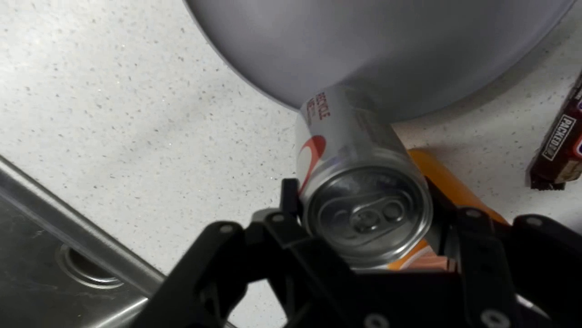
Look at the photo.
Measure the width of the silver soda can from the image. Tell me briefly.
About 5.3 cm, judging by the image.

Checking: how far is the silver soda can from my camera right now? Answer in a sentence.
It's about 13.9 cm away.

